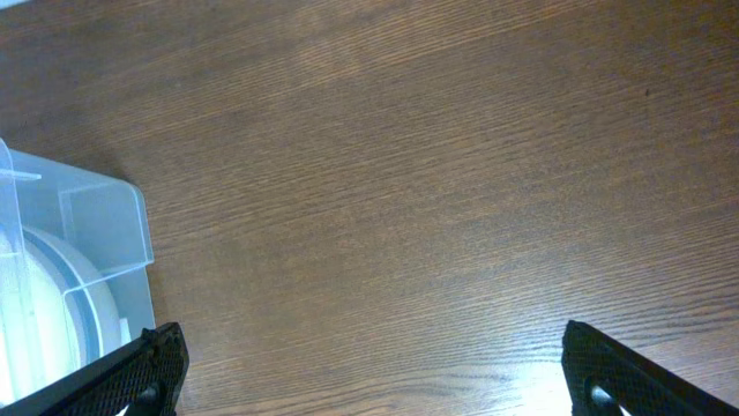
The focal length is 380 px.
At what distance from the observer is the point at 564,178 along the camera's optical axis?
0.30 metres

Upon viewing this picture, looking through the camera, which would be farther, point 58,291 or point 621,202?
point 621,202

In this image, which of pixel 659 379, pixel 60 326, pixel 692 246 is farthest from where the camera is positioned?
pixel 692 246

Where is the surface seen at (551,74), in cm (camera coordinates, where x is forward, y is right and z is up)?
(30.4, 15.1, 10.8)

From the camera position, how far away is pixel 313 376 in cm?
31.0

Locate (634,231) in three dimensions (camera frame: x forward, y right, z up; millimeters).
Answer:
(295, 213, -20)

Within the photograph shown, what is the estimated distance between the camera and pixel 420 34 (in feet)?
1.02

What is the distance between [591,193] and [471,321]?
0.14 m

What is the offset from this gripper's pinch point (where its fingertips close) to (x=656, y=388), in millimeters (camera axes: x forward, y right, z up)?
(-31, 50, 3)

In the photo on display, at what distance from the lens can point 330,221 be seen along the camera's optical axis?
0.31m

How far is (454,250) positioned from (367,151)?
0.352ft

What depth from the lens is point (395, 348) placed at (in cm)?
30.6

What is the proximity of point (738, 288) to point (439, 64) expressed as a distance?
0.29 m

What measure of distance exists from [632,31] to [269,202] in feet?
1.08

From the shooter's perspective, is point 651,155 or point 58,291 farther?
point 651,155

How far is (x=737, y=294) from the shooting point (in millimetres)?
288

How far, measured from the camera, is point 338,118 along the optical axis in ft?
1.03

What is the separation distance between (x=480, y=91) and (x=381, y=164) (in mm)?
101

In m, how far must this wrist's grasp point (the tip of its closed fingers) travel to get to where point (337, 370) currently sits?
0.24

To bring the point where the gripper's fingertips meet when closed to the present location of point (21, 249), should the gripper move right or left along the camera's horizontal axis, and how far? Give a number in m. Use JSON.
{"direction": "left", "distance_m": 0.185}

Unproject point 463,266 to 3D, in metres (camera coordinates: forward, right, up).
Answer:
(0.304, 0.079, -0.048)

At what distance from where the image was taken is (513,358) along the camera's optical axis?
299 mm

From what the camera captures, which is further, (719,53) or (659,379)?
(719,53)

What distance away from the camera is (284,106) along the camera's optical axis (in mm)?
319

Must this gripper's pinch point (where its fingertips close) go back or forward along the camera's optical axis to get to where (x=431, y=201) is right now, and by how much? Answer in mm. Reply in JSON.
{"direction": "forward", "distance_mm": 213}

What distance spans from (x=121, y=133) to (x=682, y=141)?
46.9cm

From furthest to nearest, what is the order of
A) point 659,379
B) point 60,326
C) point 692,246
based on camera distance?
point 692,246, point 60,326, point 659,379
